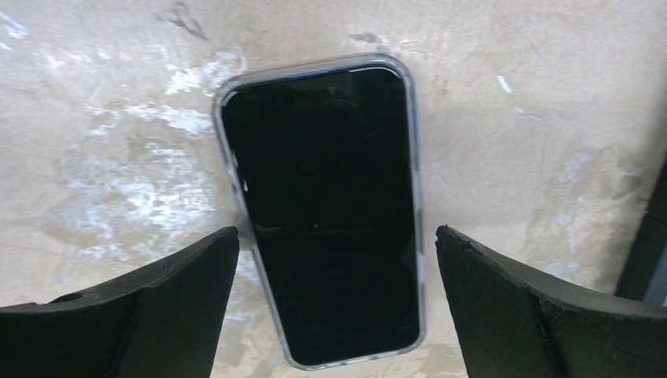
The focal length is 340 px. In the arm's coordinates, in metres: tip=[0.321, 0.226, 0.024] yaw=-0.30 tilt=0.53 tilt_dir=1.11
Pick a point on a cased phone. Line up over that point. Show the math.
Cased phone: at (322, 213)
Where the gripper would land: (334, 246)
Offset right in the image ≈ -0.005 m
Offset up in the image ≈ 0.016 m
Image right, in the arm's axes = (cos(yaw), sin(yaw)) = (cos(-0.30), sin(-0.30)) = (0.955, -0.296)
Image up, in the arm's axes = (-sin(yaw), cos(yaw)) = (0.296, 0.955)
Move = offset right × image right + offset up × image up = -0.005 × (0.955, -0.296) + 0.016 × (0.296, 0.955) = (0.000, 0.017) m
Target = tip + move = (0.321, 0.226) + (0.000, 0.017) = (0.321, 0.243) m
Distance to move = √(0.000² + 0.017²) = 0.017 m
Already lined up (within 0.02 m)? 0.017 < 0.02, so yes
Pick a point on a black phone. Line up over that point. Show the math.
Black phone: at (315, 157)
Where the gripper would land: (334, 246)
Offset right in the image ≈ -0.007 m
Offset up in the image ≈ 0.041 m
Image right, in the arm's axes = (cos(yaw), sin(yaw)) = (cos(-0.30), sin(-0.30)) = (0.955, -0.296)
Image up, in the arm's axes = (-sin(yaw), cos(yaw)) = (0.296, 0.955)
Move = offset right × image right + offset up × image up = -0.007 × (0.955, -0.296) + 0.041 × (0.296, 0.955) = (0.005, 0.041) m
Target = tip + move = (0.321, 0.226) + (0.005, 0.041) = (0.326, 0.267) m
Distance to move = √(0.005² + 0.041²) = 0.041 m
Already lined up (within 0.02 m)? 0.041 ≥ 0.02, so no
